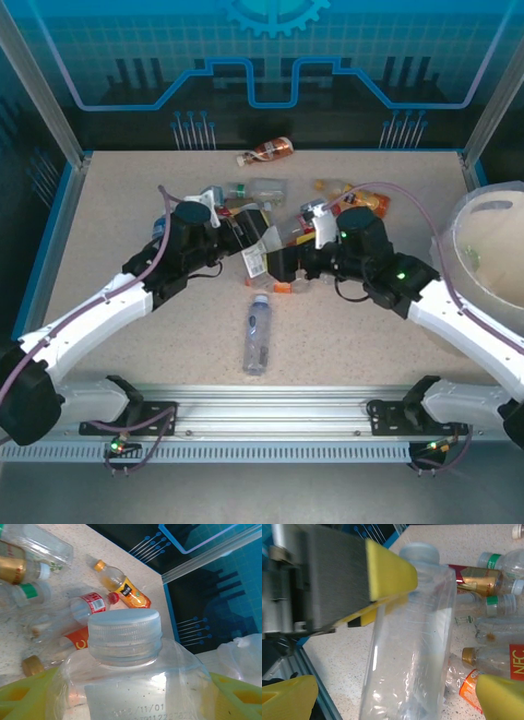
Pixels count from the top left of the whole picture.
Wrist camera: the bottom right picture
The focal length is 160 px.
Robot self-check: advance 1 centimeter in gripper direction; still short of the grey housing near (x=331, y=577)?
yes
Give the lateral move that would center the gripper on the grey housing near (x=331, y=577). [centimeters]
left by 3.7 centimeters
